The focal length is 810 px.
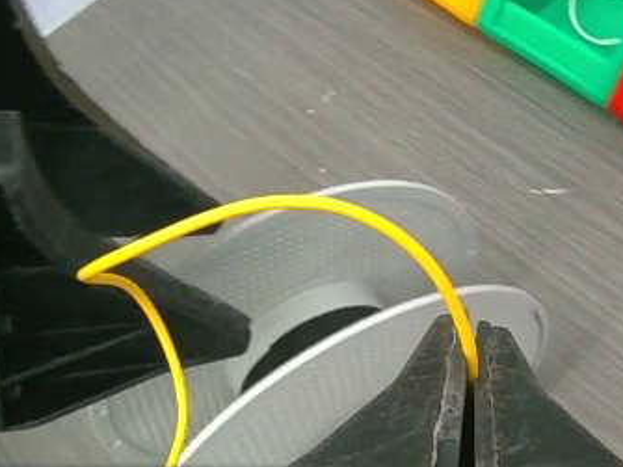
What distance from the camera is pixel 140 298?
0.821ft

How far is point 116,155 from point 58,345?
0.069m

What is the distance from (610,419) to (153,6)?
0.507 metres

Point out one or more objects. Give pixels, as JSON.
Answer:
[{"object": "wire", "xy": [251, 207]}]

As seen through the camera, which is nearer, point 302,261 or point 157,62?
point 302,261

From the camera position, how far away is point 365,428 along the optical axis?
0.093 metres

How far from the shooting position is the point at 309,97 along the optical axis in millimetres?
618

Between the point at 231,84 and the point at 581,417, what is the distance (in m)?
0.369

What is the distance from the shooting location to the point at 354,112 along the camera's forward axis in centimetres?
59.8

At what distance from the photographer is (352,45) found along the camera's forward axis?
633 millimetres

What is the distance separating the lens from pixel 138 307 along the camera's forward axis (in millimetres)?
255

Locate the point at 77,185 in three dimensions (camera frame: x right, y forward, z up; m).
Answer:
(-0.077, 0.294, 0.016)

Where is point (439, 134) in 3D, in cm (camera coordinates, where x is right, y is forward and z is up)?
(9.1, 56.6, 7.0)

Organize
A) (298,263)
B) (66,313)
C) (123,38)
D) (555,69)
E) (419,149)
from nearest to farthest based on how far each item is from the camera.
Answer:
(66,313), (298,263), (555,69), (419,149), (123,38)

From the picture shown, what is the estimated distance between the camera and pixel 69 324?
25.0cm

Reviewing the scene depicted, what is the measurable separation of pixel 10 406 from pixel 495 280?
31.4cm

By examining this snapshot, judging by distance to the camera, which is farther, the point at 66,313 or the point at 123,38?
the point at 123,38

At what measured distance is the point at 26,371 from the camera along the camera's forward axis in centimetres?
25.3
